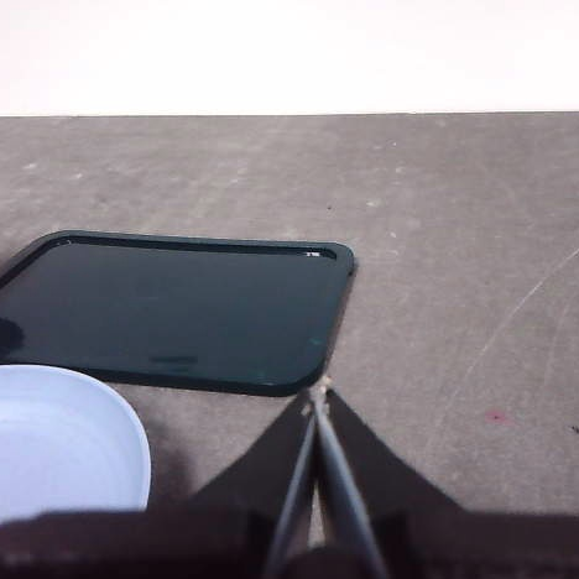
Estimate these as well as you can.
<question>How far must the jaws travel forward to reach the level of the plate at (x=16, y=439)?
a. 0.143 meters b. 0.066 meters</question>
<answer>a</answer>
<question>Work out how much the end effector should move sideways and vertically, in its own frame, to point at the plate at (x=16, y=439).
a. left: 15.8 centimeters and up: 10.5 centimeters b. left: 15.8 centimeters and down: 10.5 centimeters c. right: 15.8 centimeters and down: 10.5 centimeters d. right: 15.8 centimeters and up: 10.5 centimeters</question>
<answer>b</answer>
